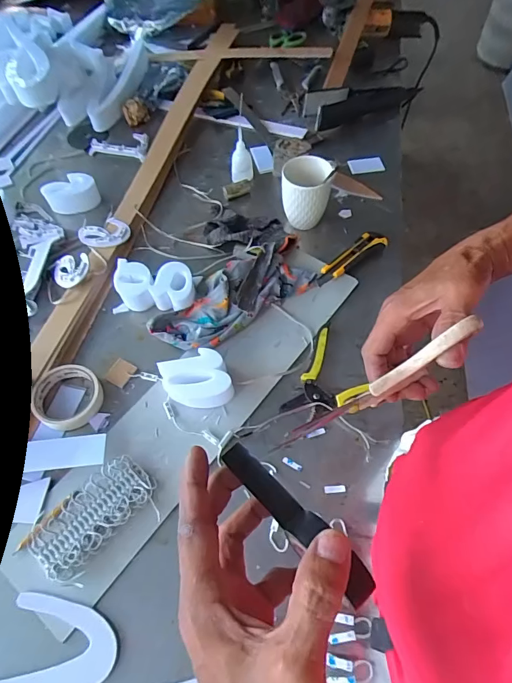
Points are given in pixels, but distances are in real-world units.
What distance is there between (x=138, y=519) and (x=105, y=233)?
47.8cm

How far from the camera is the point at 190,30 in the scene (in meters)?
1.111

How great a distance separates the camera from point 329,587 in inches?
7.86

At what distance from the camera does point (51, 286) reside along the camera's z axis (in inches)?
27.17

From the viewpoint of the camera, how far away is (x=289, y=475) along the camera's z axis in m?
0.525

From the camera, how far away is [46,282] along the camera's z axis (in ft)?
2.300

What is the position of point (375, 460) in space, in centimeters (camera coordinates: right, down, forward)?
(15.2, 15.1, 53.0)

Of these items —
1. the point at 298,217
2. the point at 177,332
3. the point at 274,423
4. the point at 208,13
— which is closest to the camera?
the point at 274,423

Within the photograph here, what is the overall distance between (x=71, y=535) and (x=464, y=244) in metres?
0.511

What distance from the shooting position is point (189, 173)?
82.7cm

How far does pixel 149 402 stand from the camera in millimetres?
579

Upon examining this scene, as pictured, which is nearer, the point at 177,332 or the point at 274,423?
the point at 274,423

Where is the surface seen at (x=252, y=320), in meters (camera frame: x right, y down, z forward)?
(-0.005, -0.031, 0.629)

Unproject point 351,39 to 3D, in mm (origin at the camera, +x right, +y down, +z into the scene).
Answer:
(242, -765, 1053)

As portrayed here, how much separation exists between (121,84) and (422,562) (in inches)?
44.40

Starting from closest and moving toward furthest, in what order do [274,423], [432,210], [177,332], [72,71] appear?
[274,423] < [177,332] < [72,71] < [432,210]

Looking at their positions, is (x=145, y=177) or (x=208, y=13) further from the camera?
(x=208, y=13)

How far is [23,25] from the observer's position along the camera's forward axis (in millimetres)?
1153

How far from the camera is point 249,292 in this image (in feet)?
2.093

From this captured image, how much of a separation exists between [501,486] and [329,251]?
20.70 inches

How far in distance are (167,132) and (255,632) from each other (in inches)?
36.30

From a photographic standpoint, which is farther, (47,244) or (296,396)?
(47,244)

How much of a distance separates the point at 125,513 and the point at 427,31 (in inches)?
53.33
